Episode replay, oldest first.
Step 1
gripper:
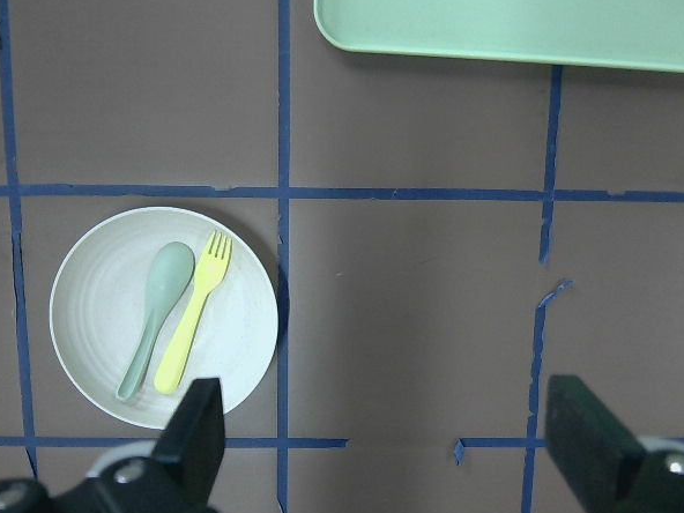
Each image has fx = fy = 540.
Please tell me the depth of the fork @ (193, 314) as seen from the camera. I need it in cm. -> 48.4 centimeters
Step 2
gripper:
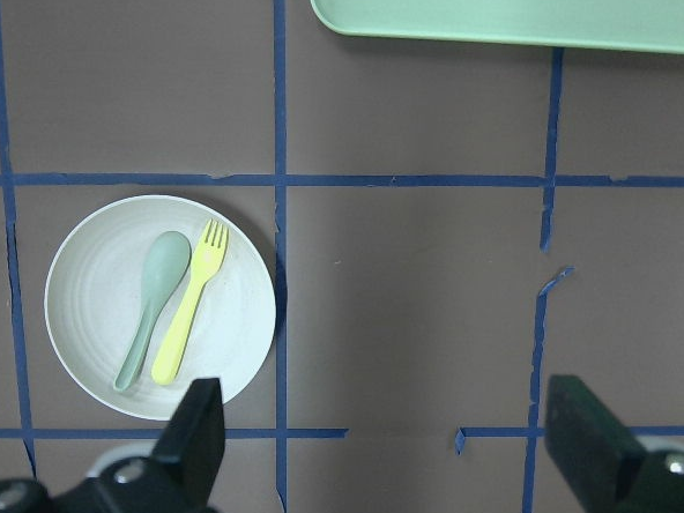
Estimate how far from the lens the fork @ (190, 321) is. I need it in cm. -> 48.2 centimeters
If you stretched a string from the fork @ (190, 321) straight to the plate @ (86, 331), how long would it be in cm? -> 9.7 centimeters
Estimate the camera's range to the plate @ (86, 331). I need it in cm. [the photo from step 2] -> 49.1 centimeters
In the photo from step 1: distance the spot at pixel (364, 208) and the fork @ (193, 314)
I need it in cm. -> 18.0 centimeters
